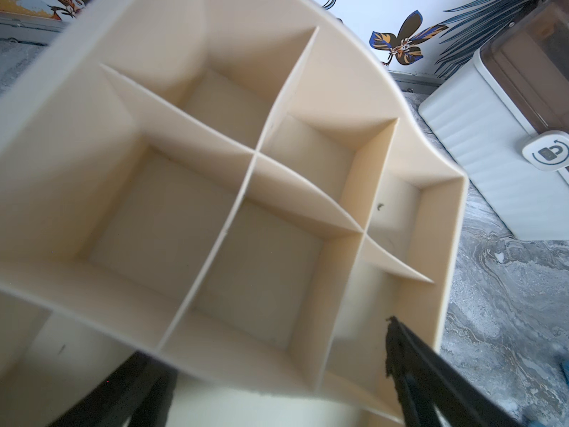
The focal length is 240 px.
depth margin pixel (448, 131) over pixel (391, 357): 0.326 meters
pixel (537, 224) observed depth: 0.407 meters
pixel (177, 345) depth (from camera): 0.088 meters
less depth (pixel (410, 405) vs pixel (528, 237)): Pixel (410, 405)
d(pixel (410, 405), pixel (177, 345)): 0.084 meters
